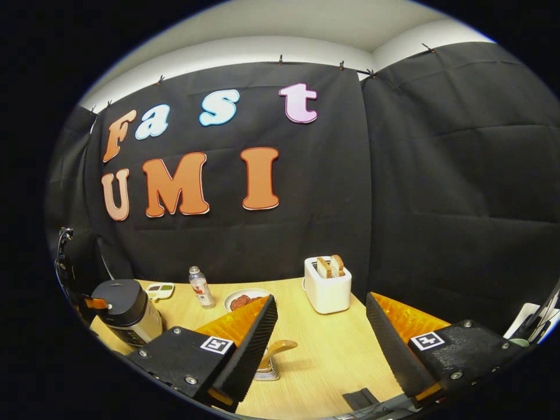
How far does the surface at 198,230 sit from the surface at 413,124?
Somewhere around 111.0 cm.
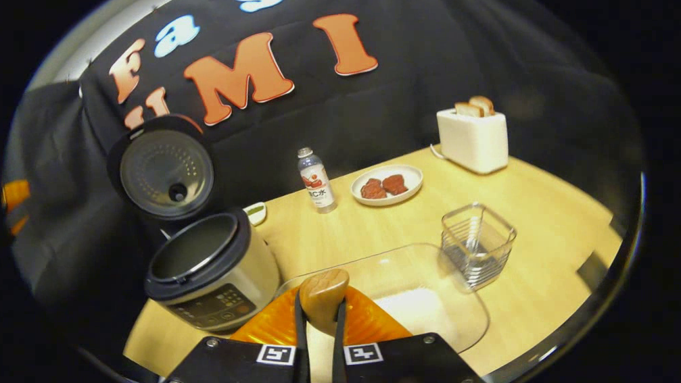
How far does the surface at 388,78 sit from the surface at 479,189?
Somewhere around 53.8 cm.
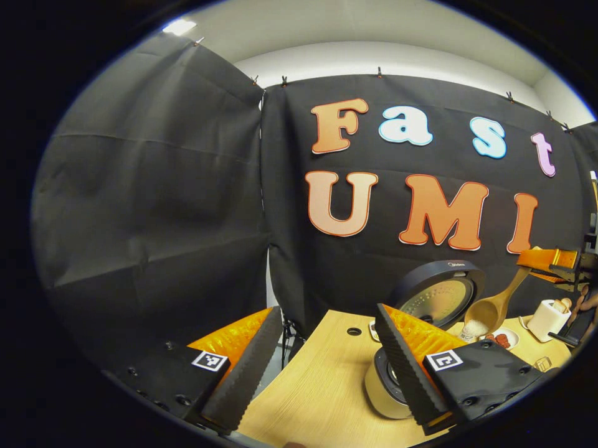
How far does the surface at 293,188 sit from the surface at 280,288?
Somewhere around 60.9 cm.
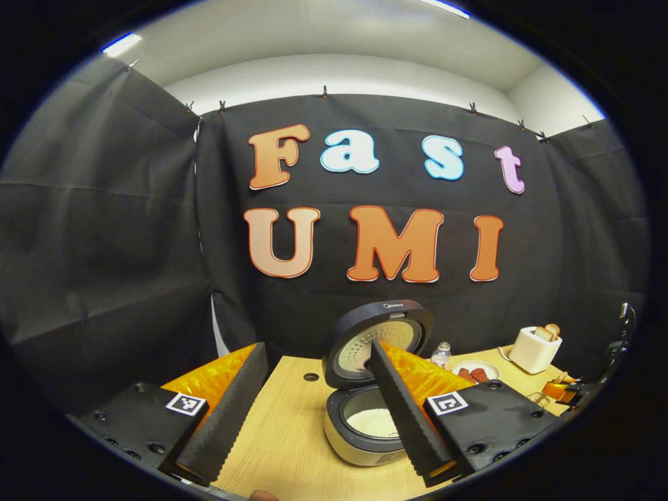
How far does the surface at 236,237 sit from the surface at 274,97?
Somewhere around 81.1 cm.
